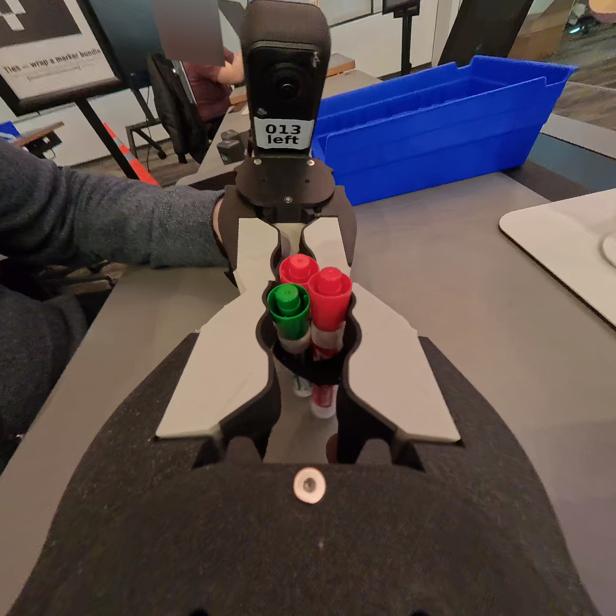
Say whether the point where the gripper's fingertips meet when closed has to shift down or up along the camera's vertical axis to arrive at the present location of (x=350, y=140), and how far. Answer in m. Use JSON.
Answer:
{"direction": "up", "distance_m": 0.190}

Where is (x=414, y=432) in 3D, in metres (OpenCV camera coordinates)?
(0.026, 0.030, 0.062)

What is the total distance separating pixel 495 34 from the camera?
2.829ft

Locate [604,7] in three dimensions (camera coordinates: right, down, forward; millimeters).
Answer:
(223, -225, 194)

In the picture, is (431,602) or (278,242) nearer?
(431,602)

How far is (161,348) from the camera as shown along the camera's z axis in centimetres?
27.2

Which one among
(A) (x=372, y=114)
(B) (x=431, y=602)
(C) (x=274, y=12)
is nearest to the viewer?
(B) (x=431, y=602)

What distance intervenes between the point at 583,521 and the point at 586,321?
14.1cm

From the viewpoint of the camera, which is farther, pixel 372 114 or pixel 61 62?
pixel 61 62

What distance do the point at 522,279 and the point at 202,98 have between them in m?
2.238

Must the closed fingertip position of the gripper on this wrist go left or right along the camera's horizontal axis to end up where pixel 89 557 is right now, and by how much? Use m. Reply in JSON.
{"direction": "left", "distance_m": 0.035}

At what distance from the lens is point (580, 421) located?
159mm

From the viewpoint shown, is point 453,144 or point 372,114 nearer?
point 453,144

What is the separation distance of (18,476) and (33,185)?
0.301 m

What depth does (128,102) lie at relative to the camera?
3.692 m

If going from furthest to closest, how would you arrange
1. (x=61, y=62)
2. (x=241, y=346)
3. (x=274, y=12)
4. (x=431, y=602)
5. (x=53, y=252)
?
(x=61, y=62) > (x=53, y=252) > (x=274, y=12) > (x=241, y=346) > (x=431, y=602)

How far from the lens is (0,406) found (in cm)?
22.3

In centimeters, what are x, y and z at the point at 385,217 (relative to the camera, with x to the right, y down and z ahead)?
(10.6, -12.4, 35.1)

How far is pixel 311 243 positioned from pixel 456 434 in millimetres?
136

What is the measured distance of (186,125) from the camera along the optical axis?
6.274 ft

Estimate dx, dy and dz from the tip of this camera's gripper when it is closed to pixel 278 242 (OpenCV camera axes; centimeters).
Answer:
(-2.0, -3.2, 2.6)

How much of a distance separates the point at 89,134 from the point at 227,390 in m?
5.819

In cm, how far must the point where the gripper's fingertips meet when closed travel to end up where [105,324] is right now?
30.6

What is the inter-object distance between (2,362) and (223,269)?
224mm

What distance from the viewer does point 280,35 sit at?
12.0 cm

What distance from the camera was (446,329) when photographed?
22.0cm

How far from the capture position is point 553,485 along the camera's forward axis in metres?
0.143
